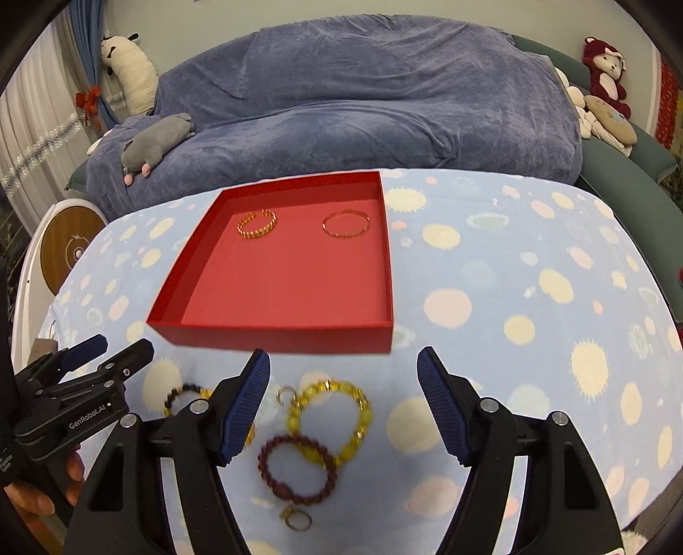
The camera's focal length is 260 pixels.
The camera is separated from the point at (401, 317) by 24cm.
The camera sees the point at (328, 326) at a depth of 19cm.
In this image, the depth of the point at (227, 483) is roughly 16cm.
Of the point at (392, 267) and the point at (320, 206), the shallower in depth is the point at (392, 267).
